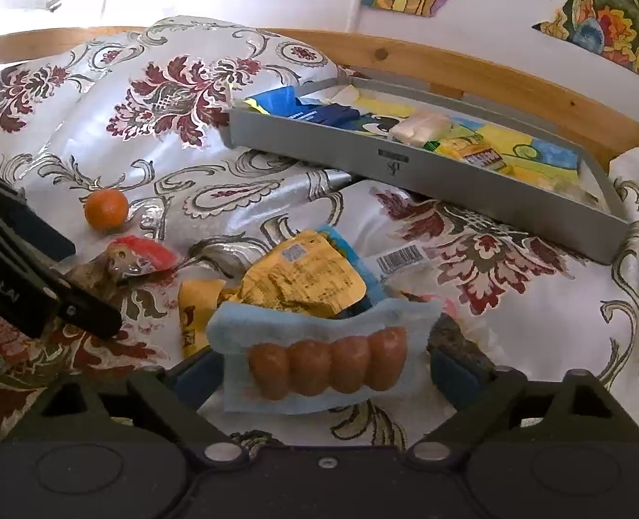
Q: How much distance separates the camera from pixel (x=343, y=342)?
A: 119 millimeters
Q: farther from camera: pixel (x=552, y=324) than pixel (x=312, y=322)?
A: yes
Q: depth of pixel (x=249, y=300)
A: 182 millimeters
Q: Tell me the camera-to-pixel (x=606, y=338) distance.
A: 144 millimeters
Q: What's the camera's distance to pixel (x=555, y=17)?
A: 353 millimeters
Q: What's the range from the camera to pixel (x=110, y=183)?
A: 270 millimeters
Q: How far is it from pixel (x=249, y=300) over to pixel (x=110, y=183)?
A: 194 millimeters
